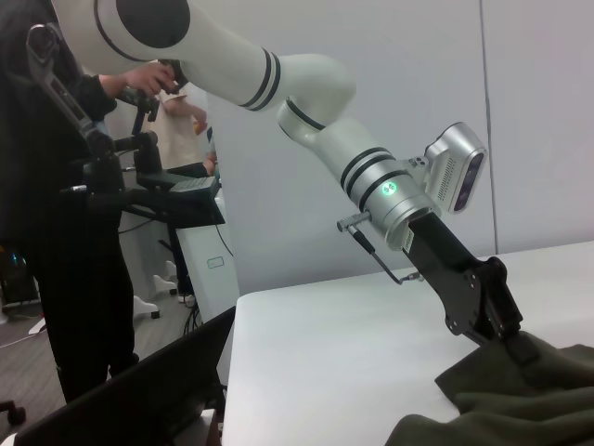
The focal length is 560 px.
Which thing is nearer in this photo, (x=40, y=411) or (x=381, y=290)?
(x=381, y=290)

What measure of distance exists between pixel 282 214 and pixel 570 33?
49.3 centimetres

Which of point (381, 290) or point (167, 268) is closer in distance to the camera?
point (381, 290)

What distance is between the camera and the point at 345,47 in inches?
31.79

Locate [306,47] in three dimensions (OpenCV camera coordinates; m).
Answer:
(0.007, -0.253, 0.805)

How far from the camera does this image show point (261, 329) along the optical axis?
2.263 feet

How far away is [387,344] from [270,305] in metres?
0.227

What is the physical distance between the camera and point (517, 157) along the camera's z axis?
853 millimetres

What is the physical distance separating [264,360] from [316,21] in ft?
1.569

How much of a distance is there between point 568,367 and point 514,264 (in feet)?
1.231

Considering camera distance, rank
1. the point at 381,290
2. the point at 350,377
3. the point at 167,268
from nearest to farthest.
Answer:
the point at 350,377, the point at 381,290, the point at 167,268

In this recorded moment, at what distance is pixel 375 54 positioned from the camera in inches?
31.97

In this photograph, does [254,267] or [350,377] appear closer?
[350,377]

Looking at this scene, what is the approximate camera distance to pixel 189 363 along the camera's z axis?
0.822 meters

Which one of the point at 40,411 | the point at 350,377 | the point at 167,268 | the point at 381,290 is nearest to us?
the point at 350,377

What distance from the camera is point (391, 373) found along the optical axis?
52.7 cm

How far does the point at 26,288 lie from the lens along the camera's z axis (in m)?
3.405

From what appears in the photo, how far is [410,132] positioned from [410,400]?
46.7 centimetres

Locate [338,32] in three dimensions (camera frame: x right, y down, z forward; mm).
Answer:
(51, -275, 803)

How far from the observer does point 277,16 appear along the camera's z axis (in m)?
0.793

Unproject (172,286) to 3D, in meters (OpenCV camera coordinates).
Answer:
(-0.735, 0.346, 3.190)

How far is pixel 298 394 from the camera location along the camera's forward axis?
0.514 metres

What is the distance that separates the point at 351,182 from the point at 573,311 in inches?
11.02
